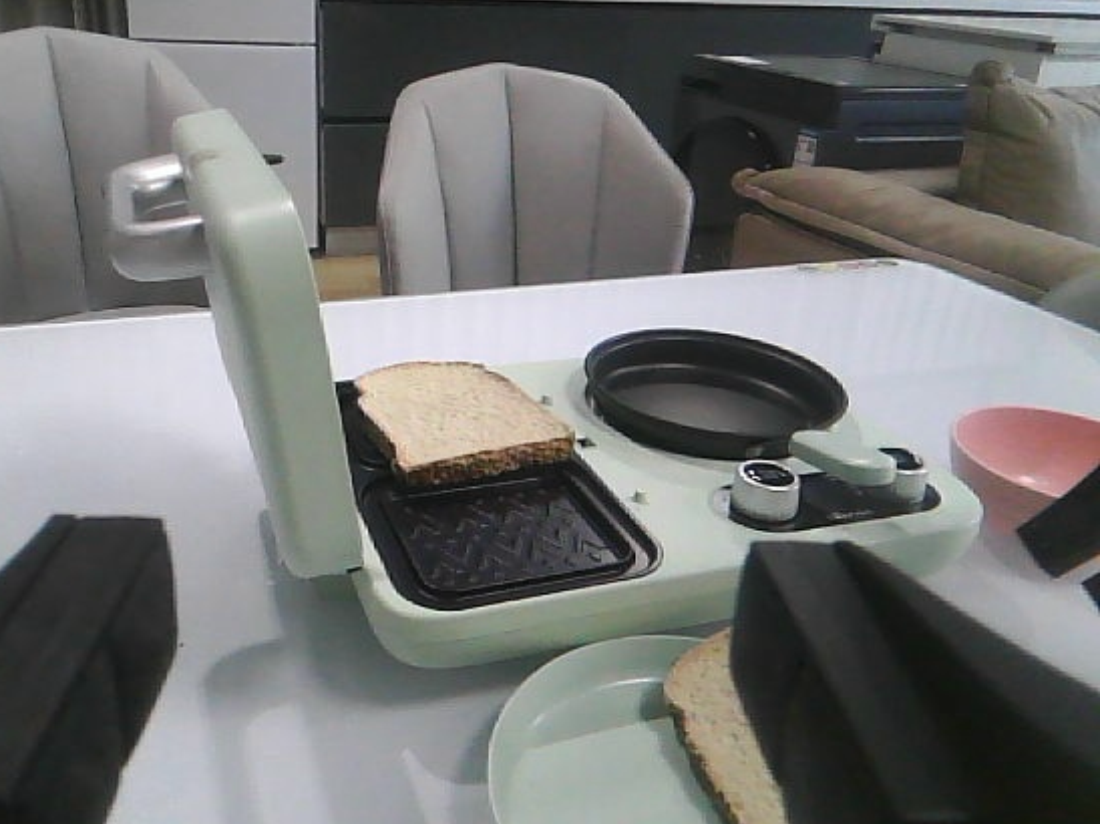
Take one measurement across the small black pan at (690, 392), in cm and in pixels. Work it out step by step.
Actual size ≈ 15.6 cm
Edges: (587, 374), (839, 416)
Size in pixels = √((839 - 587)² + (416 - 374)²) = 255 px
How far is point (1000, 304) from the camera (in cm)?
104.4
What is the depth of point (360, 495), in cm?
52.0
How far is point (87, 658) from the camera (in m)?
0.084
